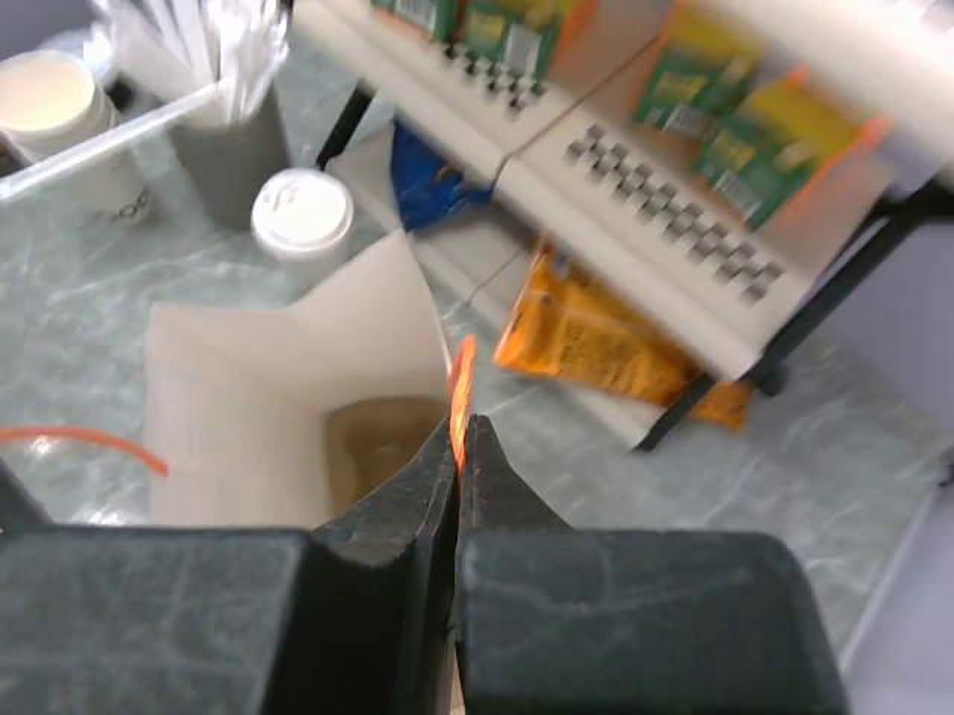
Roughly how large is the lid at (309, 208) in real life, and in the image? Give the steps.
Actual span ~ 8.7 cm
Endpoints: (254, 223), (349, 198)
Span in the image = sqrt((349 - 254)**2 + (223 - 198)**2) = 98 px
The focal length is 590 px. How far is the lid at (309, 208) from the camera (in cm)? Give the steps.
Depth = focal length * actual span / span in the image = 590 * 8.7 / 98 = 52.4 cm
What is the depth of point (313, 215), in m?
0.526
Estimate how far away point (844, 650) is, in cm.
55.9
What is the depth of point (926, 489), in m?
0.631
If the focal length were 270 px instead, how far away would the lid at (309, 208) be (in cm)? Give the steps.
Depth = focal length * actual span / span in the image = 270 * 8.7 / 98 = 24.0 cm
